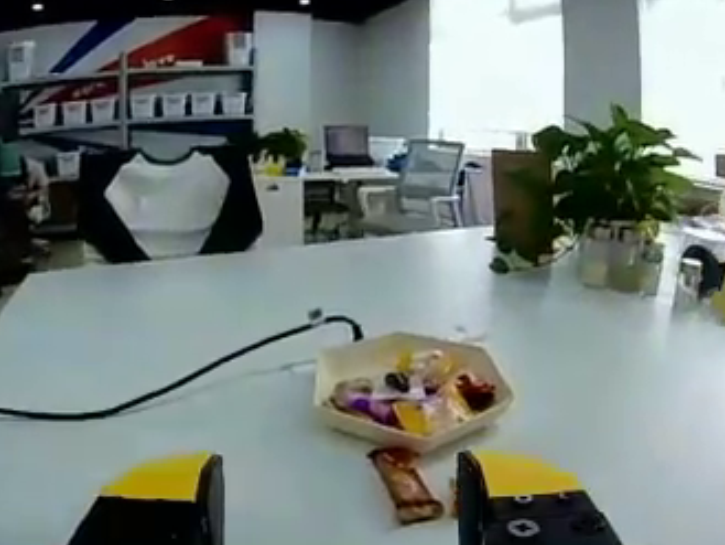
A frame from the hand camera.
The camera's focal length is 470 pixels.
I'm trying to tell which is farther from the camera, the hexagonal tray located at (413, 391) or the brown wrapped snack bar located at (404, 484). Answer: The hexagonal tray.
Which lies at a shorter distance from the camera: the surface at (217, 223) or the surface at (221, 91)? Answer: The surface at (217, 223).
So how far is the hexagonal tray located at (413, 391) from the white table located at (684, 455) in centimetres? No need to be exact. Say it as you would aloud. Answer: Thirty centimetres.
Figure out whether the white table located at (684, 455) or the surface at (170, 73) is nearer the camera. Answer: The white table located at (684, 455).
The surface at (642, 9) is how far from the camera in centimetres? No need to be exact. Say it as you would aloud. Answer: One hundred ninety-eight centimetres.
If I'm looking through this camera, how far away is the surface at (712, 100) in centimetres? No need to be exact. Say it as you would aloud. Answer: One hundred seventy-seven centimetres.
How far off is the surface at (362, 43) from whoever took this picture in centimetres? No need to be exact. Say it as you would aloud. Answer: Five hundred two centimetres.
